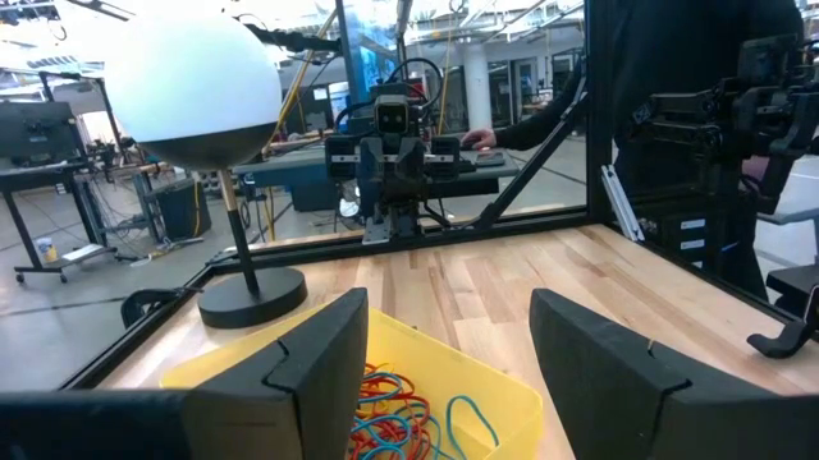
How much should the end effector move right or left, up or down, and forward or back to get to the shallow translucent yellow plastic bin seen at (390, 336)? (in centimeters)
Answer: 3.0cm left, 14.5cm down, 20.3cm forward
